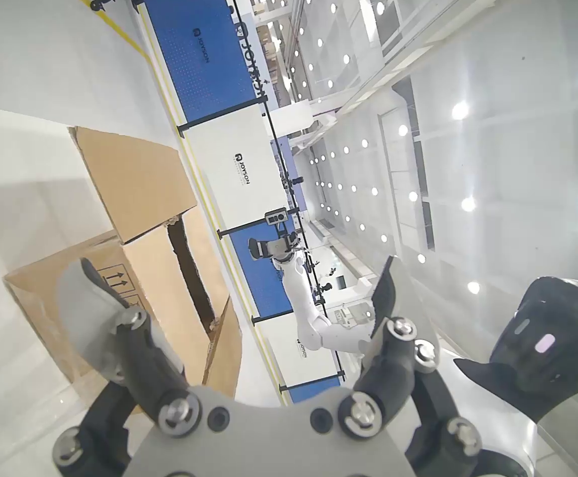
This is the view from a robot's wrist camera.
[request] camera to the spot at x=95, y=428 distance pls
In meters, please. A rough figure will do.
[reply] 0.06 meters
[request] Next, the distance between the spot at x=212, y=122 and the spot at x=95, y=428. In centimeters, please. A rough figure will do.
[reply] 329 centimeters
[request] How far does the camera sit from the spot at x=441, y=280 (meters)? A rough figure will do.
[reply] 5.27 meters
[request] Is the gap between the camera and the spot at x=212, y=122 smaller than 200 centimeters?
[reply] Nope
